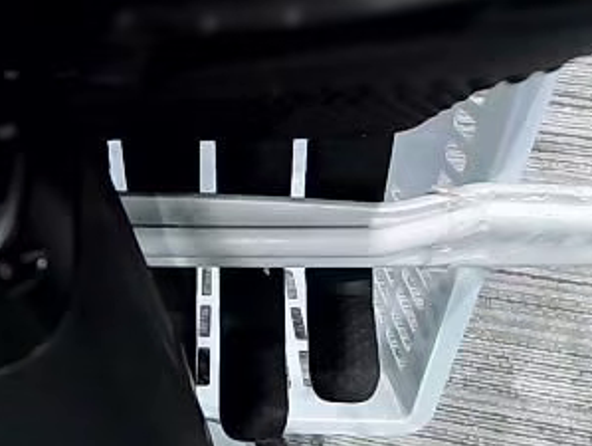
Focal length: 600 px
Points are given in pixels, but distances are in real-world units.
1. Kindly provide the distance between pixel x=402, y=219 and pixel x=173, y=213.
4.3cm
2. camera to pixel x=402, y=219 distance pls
11.9cm
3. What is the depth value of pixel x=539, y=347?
53.7cm
